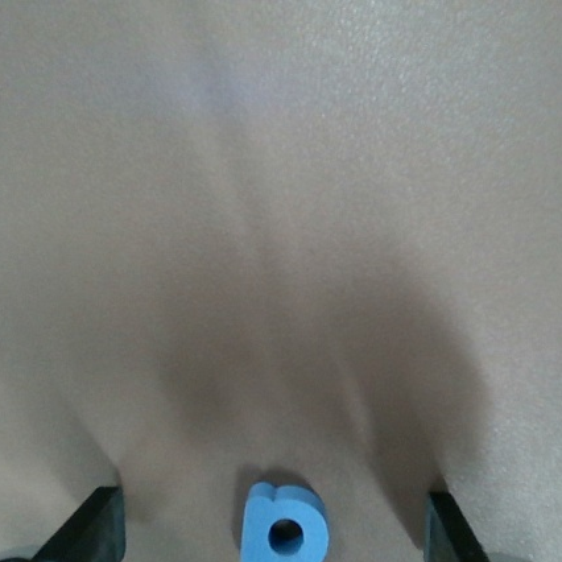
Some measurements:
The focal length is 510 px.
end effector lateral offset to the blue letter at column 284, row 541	right by 4 mm
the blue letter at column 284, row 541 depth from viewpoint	145 mm
